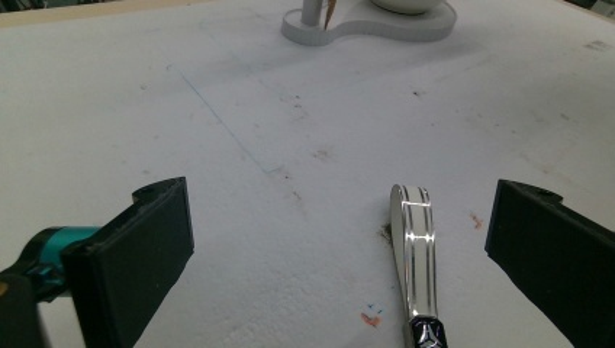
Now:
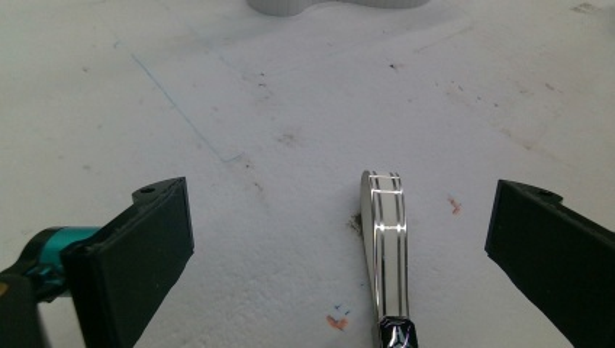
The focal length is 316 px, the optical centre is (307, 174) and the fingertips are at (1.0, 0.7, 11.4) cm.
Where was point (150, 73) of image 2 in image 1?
[198, 92]
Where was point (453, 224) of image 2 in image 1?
[475, 237]
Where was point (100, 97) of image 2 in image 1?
[156, 112]
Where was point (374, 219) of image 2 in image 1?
[405, 228]
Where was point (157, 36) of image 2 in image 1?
[204, 61]
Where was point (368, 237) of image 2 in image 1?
[398, 245]
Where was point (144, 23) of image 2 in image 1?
[192, 49]
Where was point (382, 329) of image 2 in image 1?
[413, 327]
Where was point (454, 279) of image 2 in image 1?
[478, 287]
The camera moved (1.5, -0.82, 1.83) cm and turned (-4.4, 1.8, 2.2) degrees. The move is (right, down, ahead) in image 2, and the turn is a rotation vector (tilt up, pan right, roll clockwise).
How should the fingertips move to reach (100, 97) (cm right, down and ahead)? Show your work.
In image 1: (156, 112)
Lens distortion: small
Corrected for the turn = (156, 112) rotated by (4.4, -1.8, -2.2) degrees = (138, 91)
Disparity in x = 138 - 100 = 38 px
Pixels from centre = 138 - 307 = -169 px
Depth = (focal length * move right - pixels from centre * move ahead) / disparity = (316 * 1.5 - (-169) * 1.83) / 38 = (474 - (-309.27)) / 38 = 783.27 / 38 = 20.6 cm
Right of the camera = (x - centre x) * depth / focal length = (100 - 307) * 20.6 / 316 = -13.5 cm
Down from the camera = (y - centre y) * depth / focal length = (97 - 174) * 20.6 / 316 = -5.0 cm
From the fingertips = (right, down, depth) - fingertips = (-13.5, -5.0, 20.6) - (1.0, 0.7, 11.4) = (-14.5, -5.7, 9.2) cm
Between the fingers? no
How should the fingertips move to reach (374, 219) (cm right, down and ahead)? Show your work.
In image 1: (405, 228)
Lens distortion: small
Corrected for the turn = (405, 228) rotated by (4.4, -1.8, -2.2) degrees = (395, 199)
Disparity in x = 395 - 374 = 21 px
Pixels from centre = 395 - 307 = 88 px
Depth = (focal length * move right - pixels from centre * move ahead) / disparity = (316 * 1.5 - 88 * 1.83) / 21 = (474 - 161.04) / 21 = 312.96 / 21 = 14.9 cm
Right of the camera = (x - centre x) * depth / focal length = (374 - 307) * 14.9 / 316 = 3.2 cm
Down from the camera = (y - centre y) * depth / focal length = (219 - 174) * 14.9 / 316 = 2.1 cm
From the fingertips = (right, down, depth) - fingertips = (3.2, 2.1, 14.9) - (1.0, 0.7, 11.4) = (2.2, 1.4, 3.5) cm
Between the fingers? no
